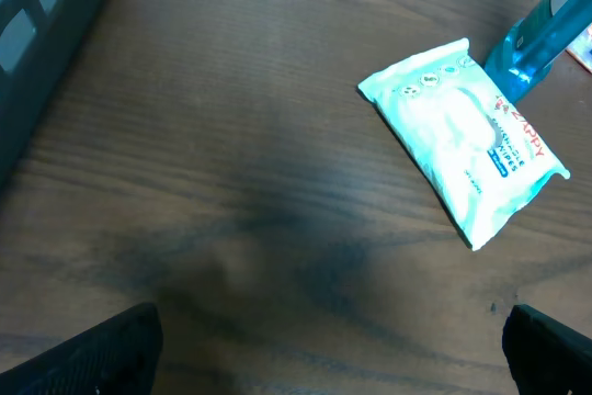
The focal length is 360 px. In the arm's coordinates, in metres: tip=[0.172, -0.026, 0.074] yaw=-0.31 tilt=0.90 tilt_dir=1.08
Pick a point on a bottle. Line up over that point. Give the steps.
Bottle: pixel (523, 55)
Where the gripper would land: (286, 340)
Gap right in the image: about 0.147 m
Gap up in the image: about 0.184 m
Image right, in the arm's axes = (cos(yaw), sin(yaw)) = (cos(-0.31), sin(-0.31)) = (0.952, -0.305)
Image up, in the arm's axes = (-sin(yaw), cos(yaw)) = (0.305, 0.952)
Move = gap right * image right + gap up * image up = 0.147 * (0.952, -0.305) + 0.184 * (0.305, 0.952) = (0.196, 0.130) m
New position = tip + move = (0.172, -0.026) + (0.196, 0.130) = (0.368, 0.104) m
Length of the move = sqrt(0.196^2 + 0.130^2) = 0.235 m
Lined up before the move (within 0.02 m)? 0.235 >= 0.02, so no
